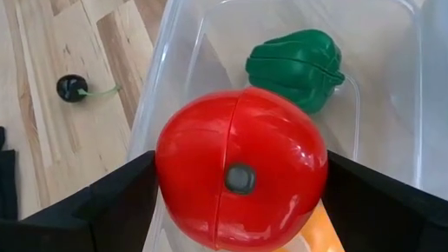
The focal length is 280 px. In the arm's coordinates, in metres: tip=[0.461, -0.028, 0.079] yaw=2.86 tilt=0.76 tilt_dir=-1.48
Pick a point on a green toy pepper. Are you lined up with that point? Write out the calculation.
Green toy pepper: pixel (295, 67)
Where the gripper would land if it went straight down: (241, 161)
Error right in the picture ≈ 0.023 m
Error up in the picture ≈ 0.057 m
Picture right, in the arm's axes = (cos(yaw), sin(yaw)) = (cos(2.86), sin(2.86)) = (-0.961, 0.278)
Picture up, in the arm's axes = (-sin(yaw), cos(yaw)) = (-0.278, -0.961)
Move = error right × picture right + error up × picture up = 0.023 × (-0.961, 0.278) + 0.057 × (-0.278, -0.961) = (-0.038, -0.048) m
Goal = tip + move = (0.461, -0.028) + (-0.038, -0.048) = (0.423, -0.076) m
Distance to move = √((-0.038)² + (-0.048)²) = 0.061 m
Lined up (within 0.02 m)? 0.061 ≥ 0.02, so no
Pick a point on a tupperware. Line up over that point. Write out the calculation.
Tupperware: pixel (182, 35)
Where the gripper would land if it went straight down: (241, 161)
Error right in the picture ≈ -0.064 m
Error up in the picture ≈ 0.120 m
Picture right, in the arm's axes = (cos(yaw), sin(yaw)) = (cos(2.86), sin(2.86)) = (-0.961, 0.278)
Picture up, in the arm's axes = (-sin(yaw), cos(yaw)) = (-0.278, -0.961)
Move = error right × picture right + error up × picture up = -0.064 × (-0.961, 0.278) + 0.120 × (-0.278, -0.961) = (0.028, -0.133) m
Goal = tip + move = (0.461, -0.028) + (0.028, -0.133) = (0.489, -0.161) m
Distance to move = √(0.028² + (-0.133)²) = 0.136 m
Lined up already (within 0.02 m)? 0.136 ≥ 0.02, so no
